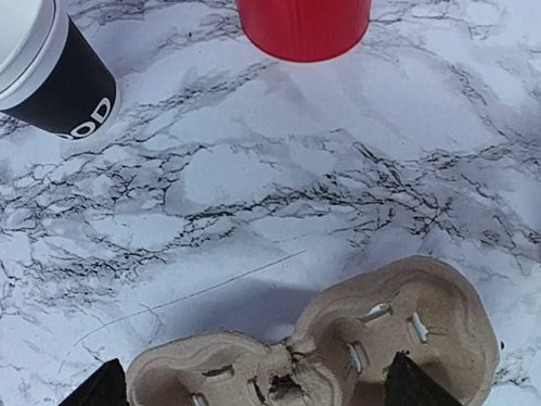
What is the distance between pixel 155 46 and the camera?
0.285m

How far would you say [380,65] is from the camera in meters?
0.260

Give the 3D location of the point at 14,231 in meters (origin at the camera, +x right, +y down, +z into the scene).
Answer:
(-0.217, 0.026, 0.267)

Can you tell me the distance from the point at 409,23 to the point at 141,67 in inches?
8.77

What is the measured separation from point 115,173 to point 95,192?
2.2cm

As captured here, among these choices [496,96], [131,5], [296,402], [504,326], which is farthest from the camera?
[131,5]

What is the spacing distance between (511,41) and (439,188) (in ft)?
0.512

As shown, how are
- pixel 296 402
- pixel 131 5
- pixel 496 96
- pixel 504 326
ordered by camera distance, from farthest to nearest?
pixel 131 5, pixel 496 96, pixel 504 326, pixel 296 402

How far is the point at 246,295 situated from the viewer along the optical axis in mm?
239

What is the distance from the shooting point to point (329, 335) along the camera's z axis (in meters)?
0.209

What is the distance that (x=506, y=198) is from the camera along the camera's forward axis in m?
0.232

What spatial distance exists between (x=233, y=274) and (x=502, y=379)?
0.205 meters

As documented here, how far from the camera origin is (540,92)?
0.243 m

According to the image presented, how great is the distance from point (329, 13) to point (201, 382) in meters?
0.253

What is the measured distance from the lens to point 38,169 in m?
0.275

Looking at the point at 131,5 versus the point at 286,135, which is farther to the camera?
the point at 131,5

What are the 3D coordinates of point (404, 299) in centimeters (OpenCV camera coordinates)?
(8.3, 5.9, 21.6)

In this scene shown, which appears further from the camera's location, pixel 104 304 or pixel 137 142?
pixel 137 142

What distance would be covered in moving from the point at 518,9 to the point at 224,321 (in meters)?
0.362

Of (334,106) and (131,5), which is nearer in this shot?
(334,106)

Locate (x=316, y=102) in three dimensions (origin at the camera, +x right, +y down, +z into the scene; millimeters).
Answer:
(33, -71, 260)

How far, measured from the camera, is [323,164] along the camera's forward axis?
0.821ft

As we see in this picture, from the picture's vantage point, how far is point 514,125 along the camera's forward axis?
0.789ft
